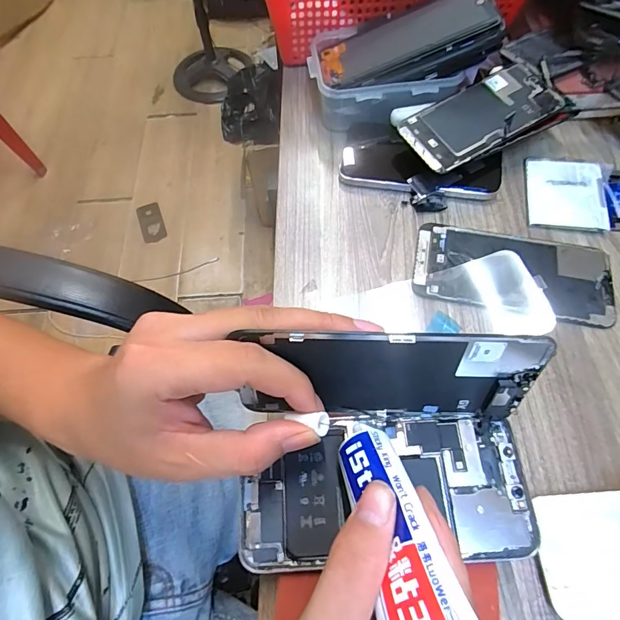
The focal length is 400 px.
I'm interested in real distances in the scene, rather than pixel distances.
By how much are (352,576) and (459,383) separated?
0.109 meters

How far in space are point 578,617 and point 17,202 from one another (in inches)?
68.91

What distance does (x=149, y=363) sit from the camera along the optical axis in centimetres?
18.0

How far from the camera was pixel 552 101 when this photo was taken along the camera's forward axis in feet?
1.166

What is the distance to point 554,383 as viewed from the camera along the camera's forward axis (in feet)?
0.971

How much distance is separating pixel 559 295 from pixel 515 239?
0.197 feet

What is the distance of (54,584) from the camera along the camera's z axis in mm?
275

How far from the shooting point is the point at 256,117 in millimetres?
1033

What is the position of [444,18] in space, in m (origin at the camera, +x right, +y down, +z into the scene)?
(0.120, -0.260, 0.358)

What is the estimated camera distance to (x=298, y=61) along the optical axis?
1.471 ft

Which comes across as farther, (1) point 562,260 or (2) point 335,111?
(2) point 335,111

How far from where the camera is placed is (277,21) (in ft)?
1.328

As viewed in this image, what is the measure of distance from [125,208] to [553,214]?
1325 millimetres

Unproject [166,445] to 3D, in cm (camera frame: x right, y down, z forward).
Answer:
(-6.9, 6.5, 19.4)

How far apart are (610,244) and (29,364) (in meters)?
0.455

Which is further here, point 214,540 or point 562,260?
point 214,540

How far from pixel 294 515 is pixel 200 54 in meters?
1.786

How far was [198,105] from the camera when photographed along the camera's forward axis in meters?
1.526

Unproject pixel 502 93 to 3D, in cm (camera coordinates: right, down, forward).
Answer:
(17.7, -19.9, 37.0)

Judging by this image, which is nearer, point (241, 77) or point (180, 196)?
point (241, 77)

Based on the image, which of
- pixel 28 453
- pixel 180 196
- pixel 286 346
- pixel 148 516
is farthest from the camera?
pixel 180 196

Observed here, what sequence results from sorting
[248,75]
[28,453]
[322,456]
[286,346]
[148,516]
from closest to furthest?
[286,346]
[322,456]
[28,453]
[148,516]
[248,75]

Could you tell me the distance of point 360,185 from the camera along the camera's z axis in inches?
14.91
